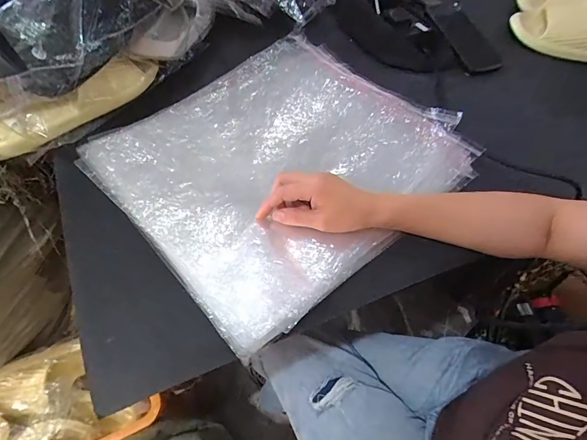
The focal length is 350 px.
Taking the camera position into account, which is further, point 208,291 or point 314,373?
point 314,373

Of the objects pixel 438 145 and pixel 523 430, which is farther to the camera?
pixel 438 145

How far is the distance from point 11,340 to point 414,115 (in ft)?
2.28

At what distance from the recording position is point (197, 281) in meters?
0.35

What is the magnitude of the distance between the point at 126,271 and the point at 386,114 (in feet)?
1.28

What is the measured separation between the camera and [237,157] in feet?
1.47

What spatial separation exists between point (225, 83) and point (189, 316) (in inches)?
12.62

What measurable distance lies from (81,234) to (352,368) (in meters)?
0.41

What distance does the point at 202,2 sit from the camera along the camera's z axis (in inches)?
21.46

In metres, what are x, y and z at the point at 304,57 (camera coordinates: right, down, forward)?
(0.016, -0.253, 0.551)

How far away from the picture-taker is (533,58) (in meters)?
0.75

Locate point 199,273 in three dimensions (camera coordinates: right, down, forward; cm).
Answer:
(-9.5, 5.4, 35.1)

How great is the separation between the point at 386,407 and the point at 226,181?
0.40 metres

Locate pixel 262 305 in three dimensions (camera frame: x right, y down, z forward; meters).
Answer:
(-0.029, 0.079, 0.324)

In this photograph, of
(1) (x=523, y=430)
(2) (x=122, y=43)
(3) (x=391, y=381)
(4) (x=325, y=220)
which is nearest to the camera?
(1) (x=523, y=430)

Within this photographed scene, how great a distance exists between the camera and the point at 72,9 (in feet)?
1.21

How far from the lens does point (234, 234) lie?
38.8 cm

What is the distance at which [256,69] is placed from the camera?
1.653 ft

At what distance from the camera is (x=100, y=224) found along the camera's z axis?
365 mm

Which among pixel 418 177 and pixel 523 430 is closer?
pixel 523 430

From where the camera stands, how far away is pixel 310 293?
13.61 inches

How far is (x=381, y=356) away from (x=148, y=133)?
0.48 metres

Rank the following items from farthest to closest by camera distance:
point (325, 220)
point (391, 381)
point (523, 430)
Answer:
point (391, 381)
point (325, 220)
point (523, 430)
